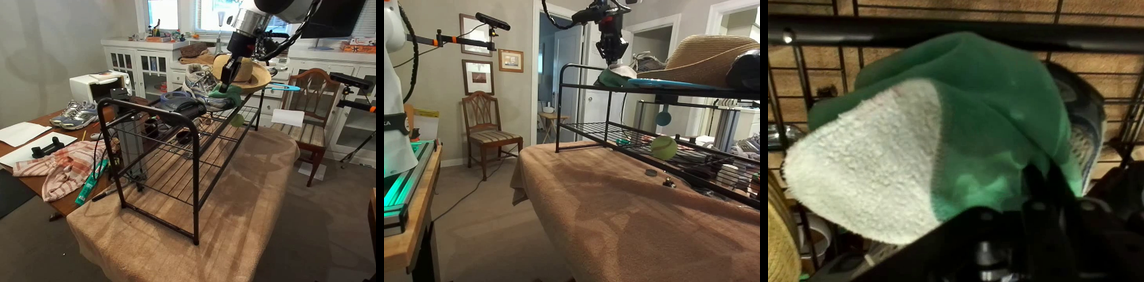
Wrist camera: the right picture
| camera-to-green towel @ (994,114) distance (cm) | 15.7 |
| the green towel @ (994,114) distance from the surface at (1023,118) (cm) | 1.3 |
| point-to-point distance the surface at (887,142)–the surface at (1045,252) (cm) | 9.0 |
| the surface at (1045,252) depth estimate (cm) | 9.4 |
